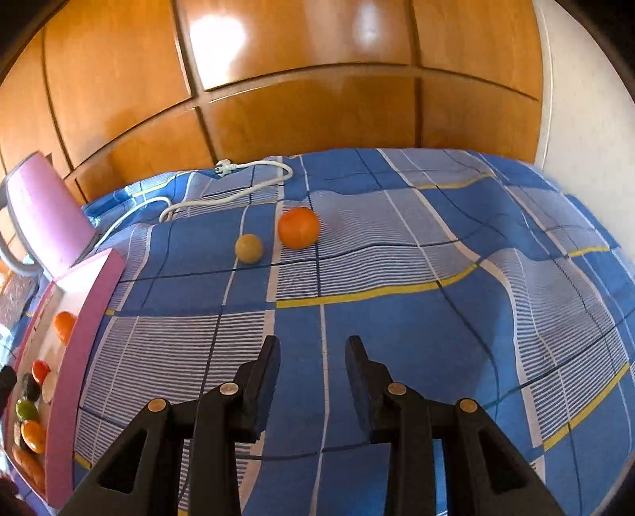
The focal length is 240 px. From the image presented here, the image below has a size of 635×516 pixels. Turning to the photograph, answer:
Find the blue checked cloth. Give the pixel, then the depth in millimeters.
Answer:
(397, 317), 158 millimeters

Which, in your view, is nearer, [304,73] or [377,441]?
[377,441]

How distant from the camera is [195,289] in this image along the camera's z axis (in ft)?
0.671

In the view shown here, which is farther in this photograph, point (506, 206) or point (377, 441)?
point (506, 206)

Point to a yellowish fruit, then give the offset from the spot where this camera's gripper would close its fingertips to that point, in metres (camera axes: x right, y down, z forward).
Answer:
(248, 248), offset (-0.057, -0.062, 0.082)

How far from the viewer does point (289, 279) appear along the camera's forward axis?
0.199 meters

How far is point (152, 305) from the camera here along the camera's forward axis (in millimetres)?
197

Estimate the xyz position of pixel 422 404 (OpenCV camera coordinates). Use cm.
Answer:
(3.6, 4.2, 6.6)

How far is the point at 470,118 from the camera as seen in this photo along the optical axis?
33.9cm

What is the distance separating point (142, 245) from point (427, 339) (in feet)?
1.074

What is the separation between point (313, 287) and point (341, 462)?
0.418 feet

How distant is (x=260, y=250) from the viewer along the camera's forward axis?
8.51 inches

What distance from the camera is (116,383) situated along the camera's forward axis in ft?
0.451

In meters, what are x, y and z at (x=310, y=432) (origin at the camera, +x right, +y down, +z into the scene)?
(-0.001, 0.084, 0.112)

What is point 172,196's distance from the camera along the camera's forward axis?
374mm

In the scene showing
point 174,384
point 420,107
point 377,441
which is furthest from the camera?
point 420,107

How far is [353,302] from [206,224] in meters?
0.196

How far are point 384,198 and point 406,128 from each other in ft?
0.768

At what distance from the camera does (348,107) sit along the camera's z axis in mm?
347
